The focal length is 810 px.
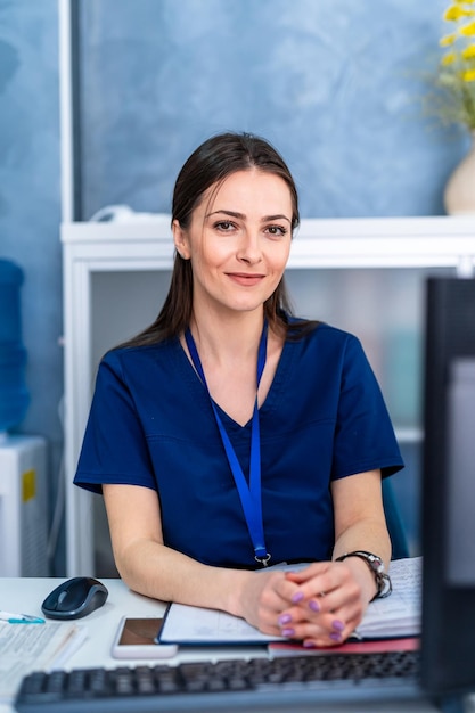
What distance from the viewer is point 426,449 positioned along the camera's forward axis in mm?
680

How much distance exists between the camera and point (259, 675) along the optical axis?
0.80m

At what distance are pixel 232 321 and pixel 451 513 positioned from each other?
900 mm

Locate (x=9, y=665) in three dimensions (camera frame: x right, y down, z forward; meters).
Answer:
(-0.26, 0.35, 0.92)

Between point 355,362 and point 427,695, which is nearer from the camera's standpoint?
point 427,695

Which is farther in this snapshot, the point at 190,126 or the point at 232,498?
the point at 190,126

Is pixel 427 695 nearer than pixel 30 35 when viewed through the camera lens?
Yes

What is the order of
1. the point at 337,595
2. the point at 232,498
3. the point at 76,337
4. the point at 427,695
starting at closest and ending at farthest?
the point at 427,695 → the point at 337,595 → the point at 232,498 → the point at 76,337

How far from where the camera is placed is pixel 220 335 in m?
1.55

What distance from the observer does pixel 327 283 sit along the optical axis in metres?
2.05

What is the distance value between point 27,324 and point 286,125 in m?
0.91

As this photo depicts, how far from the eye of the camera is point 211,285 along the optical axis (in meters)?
1.48

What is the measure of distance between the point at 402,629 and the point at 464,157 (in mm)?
1565

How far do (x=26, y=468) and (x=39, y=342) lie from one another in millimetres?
382

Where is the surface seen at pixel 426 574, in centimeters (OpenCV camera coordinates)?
(16, 19, 69)

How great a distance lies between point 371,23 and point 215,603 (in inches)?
68.1

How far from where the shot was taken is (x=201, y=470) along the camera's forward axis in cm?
139

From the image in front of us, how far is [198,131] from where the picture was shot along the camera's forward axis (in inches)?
88.5

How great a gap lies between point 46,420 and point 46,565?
403mm

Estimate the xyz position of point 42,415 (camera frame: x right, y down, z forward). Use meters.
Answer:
(-0.55, 0.17, 2.30)

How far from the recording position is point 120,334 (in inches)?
80.7

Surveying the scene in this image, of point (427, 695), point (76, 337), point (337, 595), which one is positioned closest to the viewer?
point (427, 695)

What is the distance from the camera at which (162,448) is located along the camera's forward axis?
1398mm
